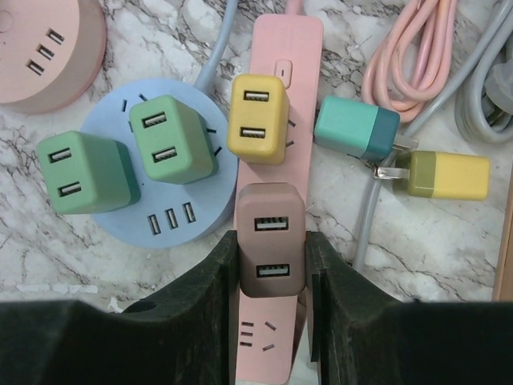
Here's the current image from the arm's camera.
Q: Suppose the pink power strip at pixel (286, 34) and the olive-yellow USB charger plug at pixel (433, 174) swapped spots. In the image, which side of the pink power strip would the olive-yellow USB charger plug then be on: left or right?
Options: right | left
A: left
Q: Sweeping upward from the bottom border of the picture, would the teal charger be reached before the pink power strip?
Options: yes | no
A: yes
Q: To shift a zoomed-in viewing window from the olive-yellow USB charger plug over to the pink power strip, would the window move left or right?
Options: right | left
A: left
